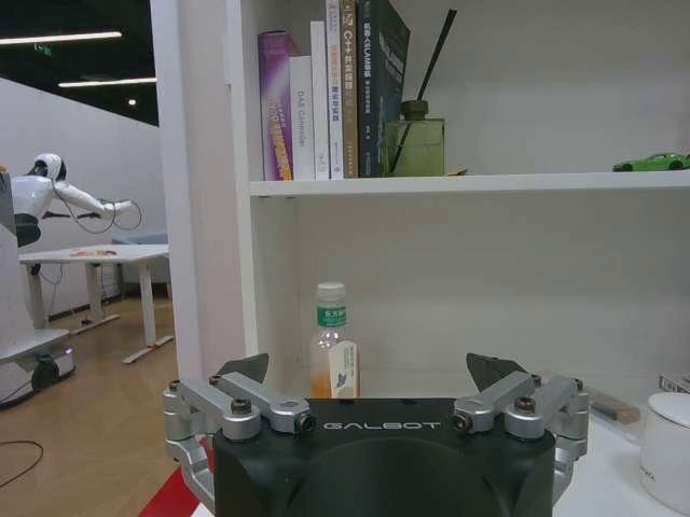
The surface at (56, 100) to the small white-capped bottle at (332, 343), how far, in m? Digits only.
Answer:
4.890
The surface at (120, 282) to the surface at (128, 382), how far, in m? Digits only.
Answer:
2.805
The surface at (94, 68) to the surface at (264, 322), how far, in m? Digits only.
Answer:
7.674
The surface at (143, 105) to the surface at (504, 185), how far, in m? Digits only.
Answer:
7.129
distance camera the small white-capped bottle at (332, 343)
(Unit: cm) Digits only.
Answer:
58.1
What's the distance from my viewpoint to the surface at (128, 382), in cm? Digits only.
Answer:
263.9
